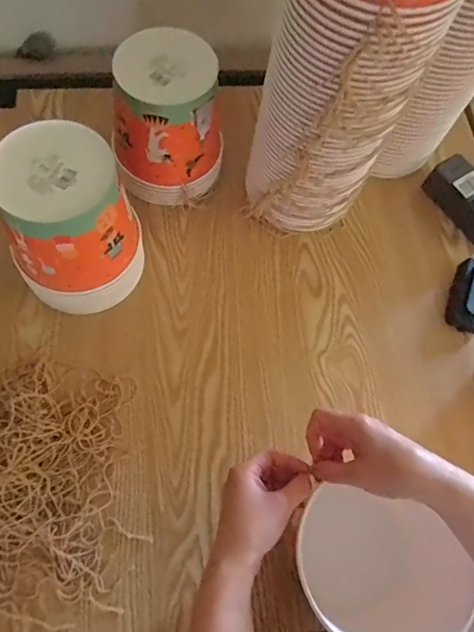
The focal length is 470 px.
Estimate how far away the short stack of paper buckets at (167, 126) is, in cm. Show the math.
Opposite edges: (166, 27), (169, 205)
True span ≈ 24.5 cm
Apparent span = √((169 − 166)² + (205 − 27)²) = 178 px
Depth = focal length × true span / apparent span = 470 × 24.5 / 178 = 64.7 cm
